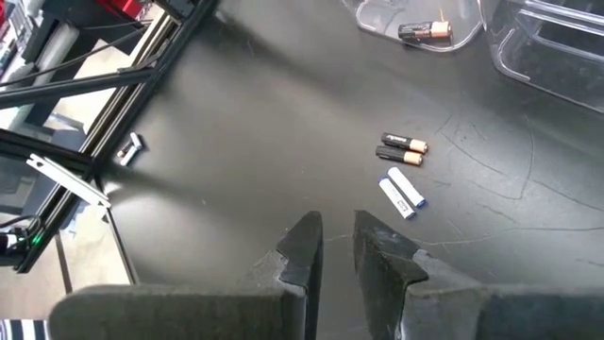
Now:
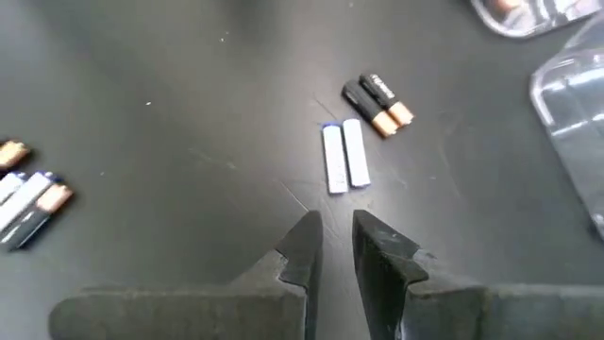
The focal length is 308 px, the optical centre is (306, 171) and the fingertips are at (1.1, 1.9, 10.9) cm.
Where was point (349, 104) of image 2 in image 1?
[386, 159]
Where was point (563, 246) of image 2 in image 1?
out of view
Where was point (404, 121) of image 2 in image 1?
[422, 148]
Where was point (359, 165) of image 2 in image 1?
[411, 192]
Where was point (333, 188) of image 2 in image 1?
[404, 214]
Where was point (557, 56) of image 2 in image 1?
[491, 43]
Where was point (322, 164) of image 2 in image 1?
[390, 203]
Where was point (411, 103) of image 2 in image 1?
[420, 134]
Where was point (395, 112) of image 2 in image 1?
[414, 146]
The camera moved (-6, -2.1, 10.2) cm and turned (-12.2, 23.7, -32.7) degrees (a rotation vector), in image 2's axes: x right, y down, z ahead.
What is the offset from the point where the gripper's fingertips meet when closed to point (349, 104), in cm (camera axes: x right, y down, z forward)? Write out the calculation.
In image 1: (386, 159)
Lens distortion: small
Corrected for the turn = (386, 159) rotated by (12.2, -23.7, 32.7) degrees = (276, 105)
Shift in x = 276 - 349 = -73 px
Pixels from centre = 276 - 306 = -30 px
Depth = (focal length · move right - pixels from centre · move ahead) / shift = (308 · (-6) - (-30) · 10.2) / (-73) = (-1848 - (-306)) / (-73) = -1542 / (-73) = 21.1 cm
Right of the camera = (x - centre x) · depth / focal length = (349 - 306) · 21.1 / 308 = 2.9 cm
Down from the camera = (y - centre y) · depth / focal length = (104 - 171) · 21.1 / 308 = -4.6 cm
Offset = (right, down, depth) - fingertips = (2.9, -4.6, 21.1) - (1.1, 1.9, 10.9) = (1.8, -6.5, 10.2) cm
Would the fingertips close on that exact spot? no
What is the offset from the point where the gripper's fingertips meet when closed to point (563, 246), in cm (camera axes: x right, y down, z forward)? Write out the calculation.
In image 1: out of view, so can't triangulate
Estimated depth ≈ 19.0 cm
Right of the camera ≈ 16.1 cm
Down from the camera ≈ 4.7 cm
Offset = (right, down, depth) - fingertips = (16.1, 4.7, 19.0) - (1.1, 1.9, 10.9) = (15.0, 2.8, 8.1) cm
Would the fingertips close on that exact spot? no
